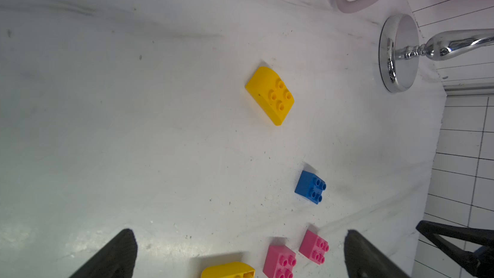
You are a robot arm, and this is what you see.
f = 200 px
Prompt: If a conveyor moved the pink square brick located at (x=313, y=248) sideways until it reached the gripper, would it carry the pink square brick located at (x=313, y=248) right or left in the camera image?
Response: left

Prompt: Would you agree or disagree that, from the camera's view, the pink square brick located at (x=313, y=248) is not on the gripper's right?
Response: disagree

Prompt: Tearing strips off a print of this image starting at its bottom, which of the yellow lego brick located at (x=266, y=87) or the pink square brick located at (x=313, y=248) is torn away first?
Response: the pink square brick

